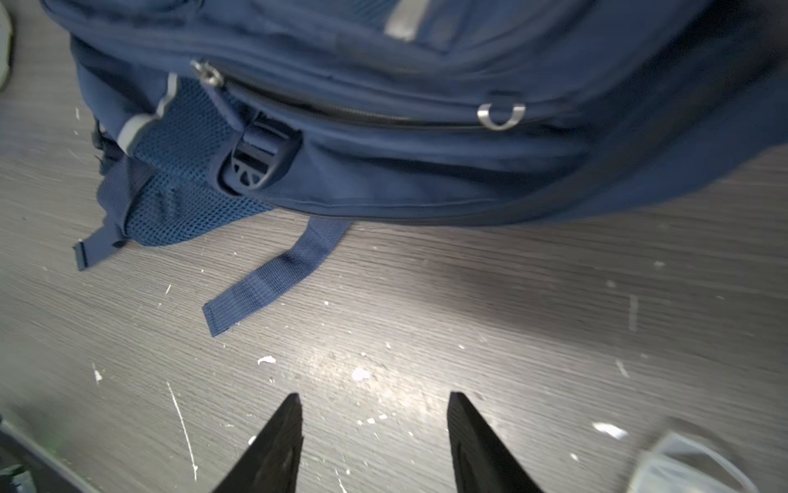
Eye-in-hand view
- If the next step is backing off from the white reflective strip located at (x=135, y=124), which way, right or left in the camera image, should the gripper head?
- right
- Would it be wrong to say the gripper is to the left of the white reflective strip in the wrist camera image?
- yes
